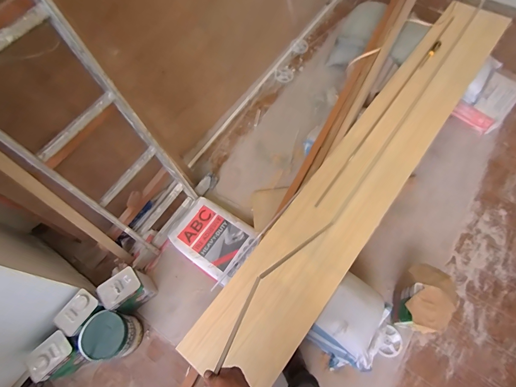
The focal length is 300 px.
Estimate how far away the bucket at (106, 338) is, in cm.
121.9
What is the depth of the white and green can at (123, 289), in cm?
129.5
